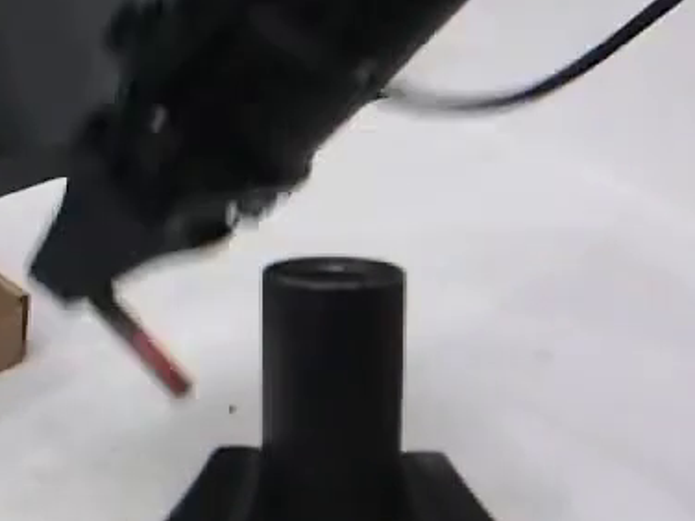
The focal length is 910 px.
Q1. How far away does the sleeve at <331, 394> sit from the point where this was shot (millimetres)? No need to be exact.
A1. About 113mm.

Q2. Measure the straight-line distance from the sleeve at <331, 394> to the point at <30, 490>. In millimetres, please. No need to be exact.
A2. About 324mm.

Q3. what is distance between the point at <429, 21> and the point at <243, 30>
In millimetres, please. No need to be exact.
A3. About 50mm.

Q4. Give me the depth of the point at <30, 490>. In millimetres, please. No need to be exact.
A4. About 394mm.

